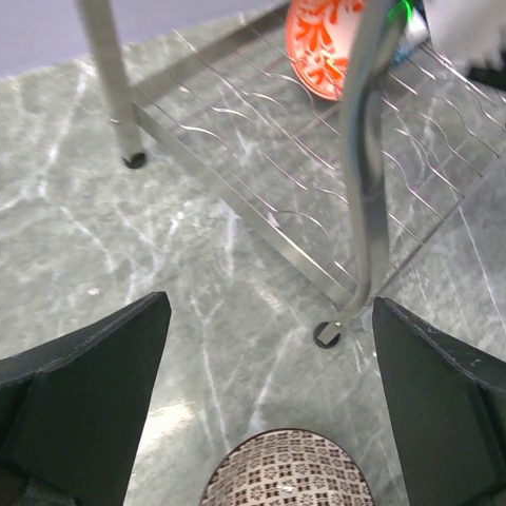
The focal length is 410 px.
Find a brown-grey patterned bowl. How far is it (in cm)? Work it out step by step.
Position in the image: (281, 466)
Opposite edges: (217, 467), (357, 467)
Span in the image = 357 - 217 = 140 px
Real span ~ 9.3 cm
Depth = focal length * real span / span in the image = 410 * 9.3 / 140 = 27.2 cm
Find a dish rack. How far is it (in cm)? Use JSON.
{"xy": [377, 183], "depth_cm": 19.6}
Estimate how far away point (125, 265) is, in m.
0.374
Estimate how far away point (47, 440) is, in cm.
7.6
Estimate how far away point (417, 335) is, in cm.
10.3
